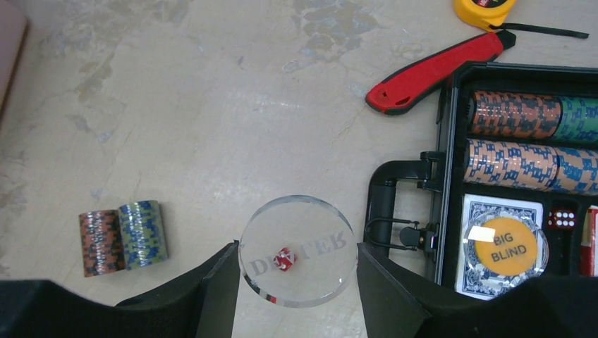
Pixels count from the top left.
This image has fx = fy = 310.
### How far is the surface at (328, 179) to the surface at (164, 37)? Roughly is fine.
The estimated distance from the surface at (164, 37) to the surface at (328, 179) is 11 inches.

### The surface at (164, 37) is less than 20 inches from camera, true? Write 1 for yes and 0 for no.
1

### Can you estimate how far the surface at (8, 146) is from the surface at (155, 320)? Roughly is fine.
distance from the surface at (155, 320) to the surface at (8, 146) is roughly 19 inches

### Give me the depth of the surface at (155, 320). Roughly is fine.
The estimated depth of the surface at (155, 320) from the camera is 2 inches.

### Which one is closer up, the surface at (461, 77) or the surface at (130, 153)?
Comparing how far the surface at (461, 77) and the surface at (130, 153) are from the camera, the nearer is the surface at (461, 77).

